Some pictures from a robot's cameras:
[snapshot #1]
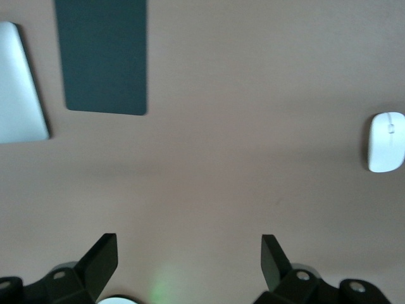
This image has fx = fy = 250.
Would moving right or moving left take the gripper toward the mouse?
right
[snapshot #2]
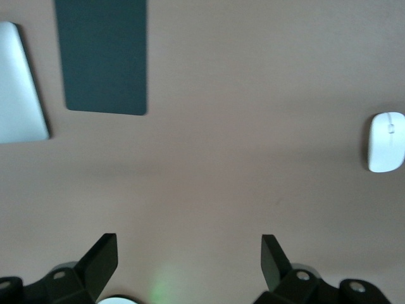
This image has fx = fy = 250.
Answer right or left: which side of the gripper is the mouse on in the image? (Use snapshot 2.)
right
